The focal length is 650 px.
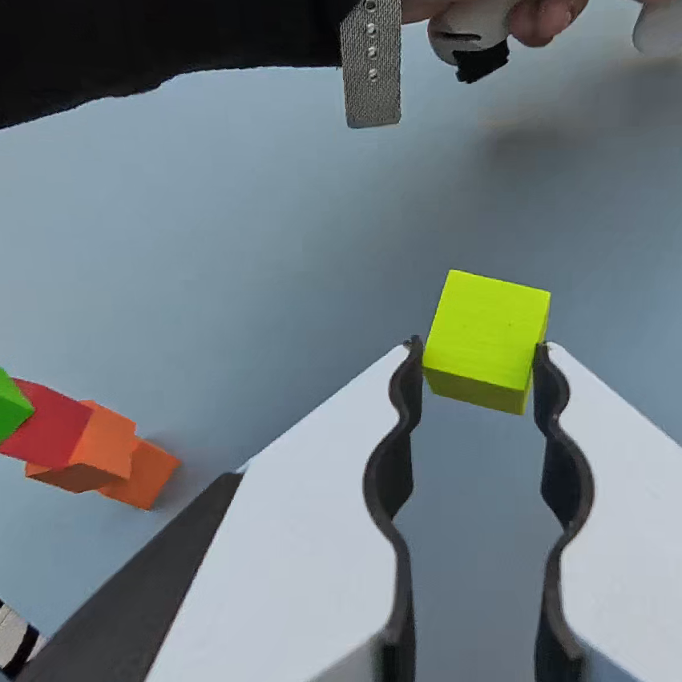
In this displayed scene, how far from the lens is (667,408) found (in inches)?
8.70

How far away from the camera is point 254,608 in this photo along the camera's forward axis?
7.5cm

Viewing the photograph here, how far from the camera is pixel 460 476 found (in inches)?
9.60

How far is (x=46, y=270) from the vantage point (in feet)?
1.302

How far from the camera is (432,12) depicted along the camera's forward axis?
0.266 metres

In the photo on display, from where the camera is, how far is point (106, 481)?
273 mm
